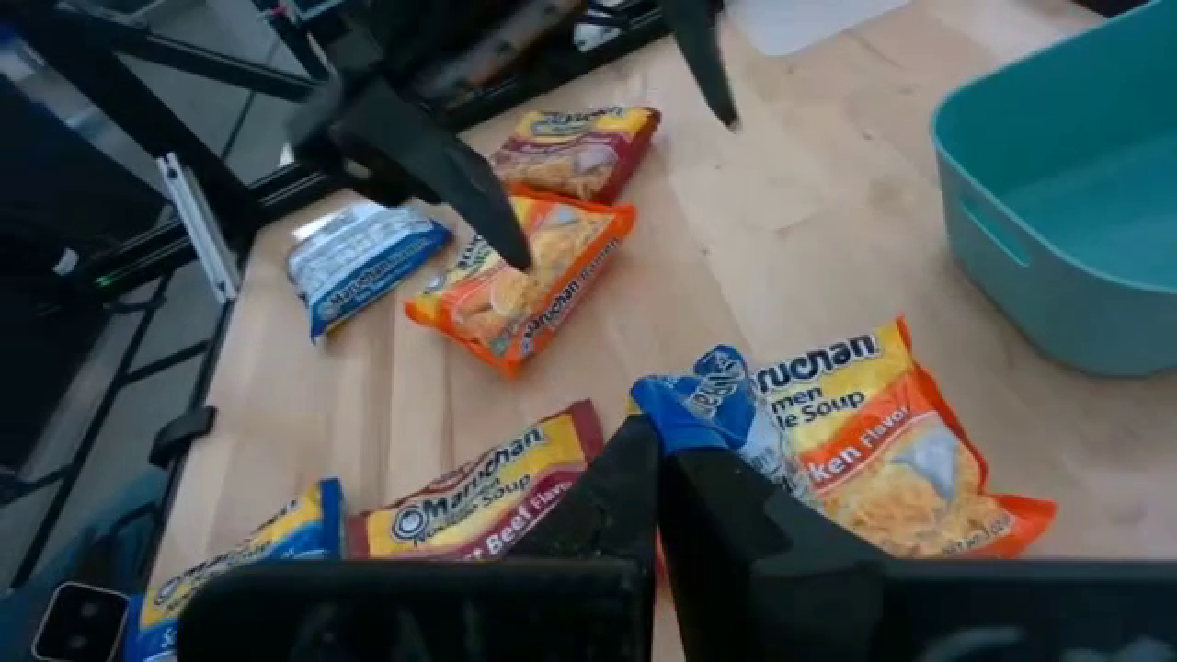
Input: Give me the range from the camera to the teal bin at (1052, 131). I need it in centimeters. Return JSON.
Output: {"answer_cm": 30.0}
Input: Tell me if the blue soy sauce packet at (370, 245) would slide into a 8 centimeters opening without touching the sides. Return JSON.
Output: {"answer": false}
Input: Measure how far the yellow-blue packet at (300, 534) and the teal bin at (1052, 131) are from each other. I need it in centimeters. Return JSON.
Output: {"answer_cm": 44.7}
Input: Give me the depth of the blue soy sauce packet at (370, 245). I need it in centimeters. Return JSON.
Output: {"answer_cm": 47.7}
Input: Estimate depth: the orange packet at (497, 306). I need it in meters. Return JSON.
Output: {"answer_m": 0.373}
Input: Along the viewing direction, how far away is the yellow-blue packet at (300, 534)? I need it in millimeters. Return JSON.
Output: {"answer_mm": 322}
